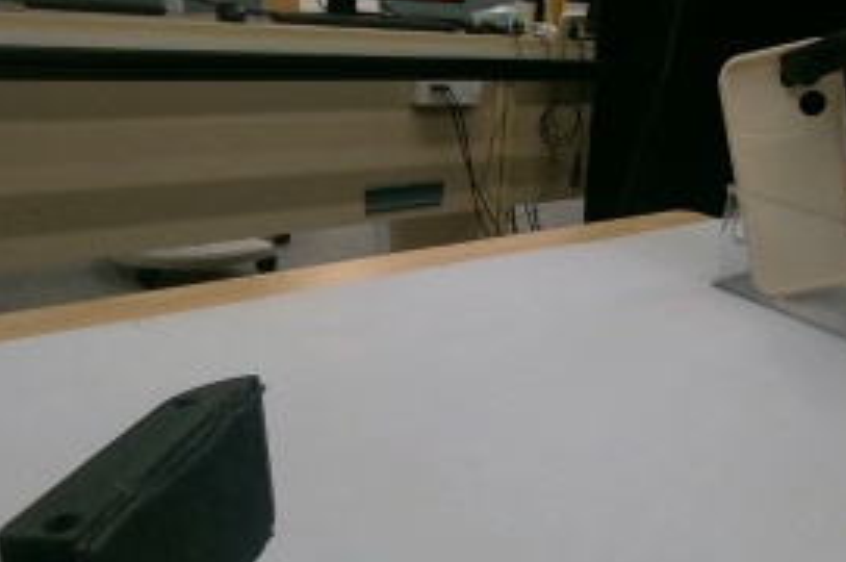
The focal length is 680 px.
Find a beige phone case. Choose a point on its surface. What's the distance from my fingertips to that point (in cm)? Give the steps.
Where the fingertips would meet: at (561, 407), depth ≈ 11.4 cm
Beige phone case: at (794, 163), depth ≈ 48.4 cm
Forward = object depth - fingertip depth = 48.4 - 11.4 = 37.0 cm
Right of the fingertips ≈ 19.9 cm
Down from the fingertips ≈ -15.0 cm
Distance = √(forward² + right² + down²) = √(37.0² + 19.9² + (-15.0)²) = 44.6 cm
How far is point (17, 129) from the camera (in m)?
1.140
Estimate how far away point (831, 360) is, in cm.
40.0
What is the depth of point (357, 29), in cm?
138.6
